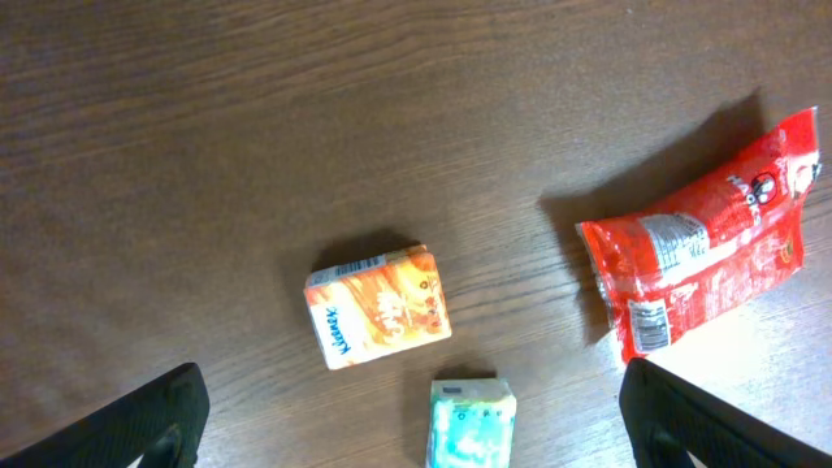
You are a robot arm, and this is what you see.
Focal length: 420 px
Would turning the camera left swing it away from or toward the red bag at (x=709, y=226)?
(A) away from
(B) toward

A

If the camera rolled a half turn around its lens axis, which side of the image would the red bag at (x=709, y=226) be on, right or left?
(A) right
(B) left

B

